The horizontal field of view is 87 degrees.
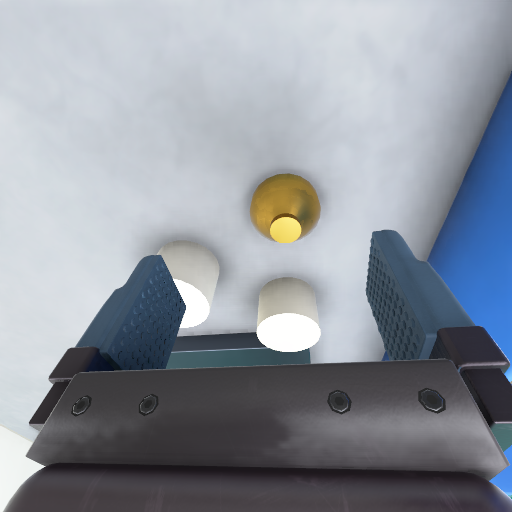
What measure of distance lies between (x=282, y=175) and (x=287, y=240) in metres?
0.053

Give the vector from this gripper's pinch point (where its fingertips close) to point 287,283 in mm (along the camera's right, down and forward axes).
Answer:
(28, 20, 151)

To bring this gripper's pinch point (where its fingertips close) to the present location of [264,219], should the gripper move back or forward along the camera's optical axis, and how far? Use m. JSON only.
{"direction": "forward", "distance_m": 0.083}

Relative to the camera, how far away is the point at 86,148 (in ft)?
0.711

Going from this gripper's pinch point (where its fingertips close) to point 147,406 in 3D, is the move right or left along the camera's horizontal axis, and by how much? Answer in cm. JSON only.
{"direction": "left", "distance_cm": 3.0}

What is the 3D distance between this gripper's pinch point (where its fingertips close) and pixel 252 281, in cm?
16.7

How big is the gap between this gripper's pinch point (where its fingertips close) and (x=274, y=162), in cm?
11.8

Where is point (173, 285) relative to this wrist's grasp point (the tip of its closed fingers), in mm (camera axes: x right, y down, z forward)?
(-47, 6, 4)

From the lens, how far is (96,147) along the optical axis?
0.216 m

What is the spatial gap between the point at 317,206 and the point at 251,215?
0.055m

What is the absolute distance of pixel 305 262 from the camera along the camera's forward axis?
275 millimetres

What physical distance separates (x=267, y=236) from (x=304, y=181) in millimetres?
54

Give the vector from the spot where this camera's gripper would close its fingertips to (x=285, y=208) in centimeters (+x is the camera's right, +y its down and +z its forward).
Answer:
(1.7, -4.5, 7.3)

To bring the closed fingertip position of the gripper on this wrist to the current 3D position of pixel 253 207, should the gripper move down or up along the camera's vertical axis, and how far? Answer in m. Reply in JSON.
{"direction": "up", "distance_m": 0.049}

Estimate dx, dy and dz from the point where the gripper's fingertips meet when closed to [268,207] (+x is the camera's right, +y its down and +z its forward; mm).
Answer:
(5, -47, 78)

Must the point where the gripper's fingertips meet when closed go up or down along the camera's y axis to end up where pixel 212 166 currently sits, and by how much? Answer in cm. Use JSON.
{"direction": "up", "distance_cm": 8.2}

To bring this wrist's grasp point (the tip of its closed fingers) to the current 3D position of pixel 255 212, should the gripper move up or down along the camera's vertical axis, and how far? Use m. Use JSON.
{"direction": "up", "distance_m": 0.045}

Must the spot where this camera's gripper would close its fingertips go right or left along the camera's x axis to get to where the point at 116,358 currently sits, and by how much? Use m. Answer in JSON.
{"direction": "left", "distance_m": 0.052}

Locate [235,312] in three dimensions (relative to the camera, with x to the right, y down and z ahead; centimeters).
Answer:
(-2.5, 7.0, 33.1)

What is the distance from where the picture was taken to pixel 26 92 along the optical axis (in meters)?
0.194
